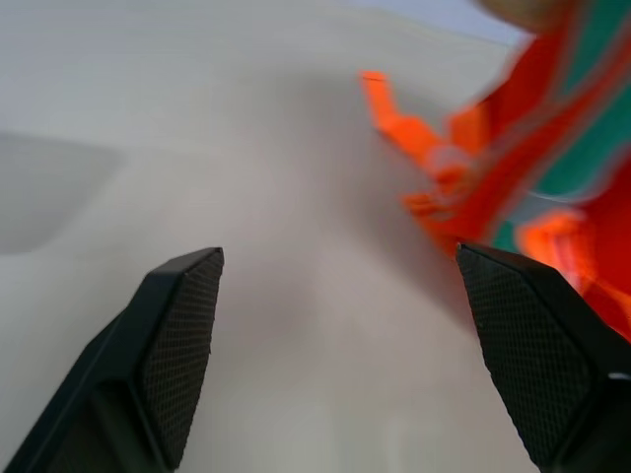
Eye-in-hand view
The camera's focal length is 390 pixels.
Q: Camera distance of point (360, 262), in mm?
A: 199mm
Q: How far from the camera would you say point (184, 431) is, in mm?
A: 73mm
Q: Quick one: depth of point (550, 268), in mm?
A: 76mm
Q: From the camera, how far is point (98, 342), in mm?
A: 63mm
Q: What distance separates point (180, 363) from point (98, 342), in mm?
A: 15mm
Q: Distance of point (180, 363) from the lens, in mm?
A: 71mm
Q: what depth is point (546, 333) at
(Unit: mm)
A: 66mm
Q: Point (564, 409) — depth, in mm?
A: 62mm
